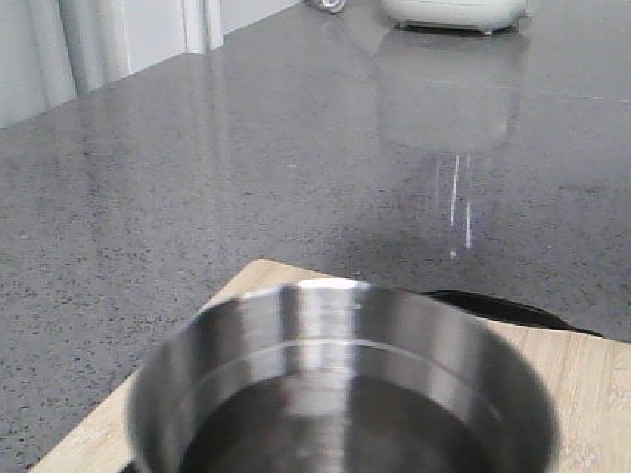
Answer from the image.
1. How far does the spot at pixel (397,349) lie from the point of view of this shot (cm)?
~9.7 cm
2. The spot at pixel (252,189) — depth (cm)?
~55.2 cm
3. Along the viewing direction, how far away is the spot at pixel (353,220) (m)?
~0.506 m
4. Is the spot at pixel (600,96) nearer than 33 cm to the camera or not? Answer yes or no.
no
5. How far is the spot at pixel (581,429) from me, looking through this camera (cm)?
~30.2 cm
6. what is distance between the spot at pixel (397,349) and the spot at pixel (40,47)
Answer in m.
~0.686 m
